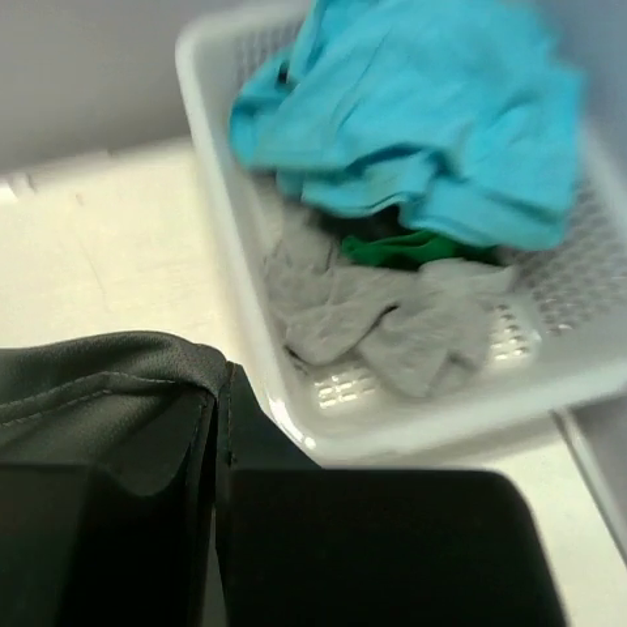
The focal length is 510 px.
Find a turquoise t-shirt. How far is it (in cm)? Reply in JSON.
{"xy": [413, 118], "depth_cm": 33.2}
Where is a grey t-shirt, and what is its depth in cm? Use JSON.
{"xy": [387, 320], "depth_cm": 34.6}
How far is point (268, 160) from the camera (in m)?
0.39
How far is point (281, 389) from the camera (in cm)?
29.3
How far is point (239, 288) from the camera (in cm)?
31.8
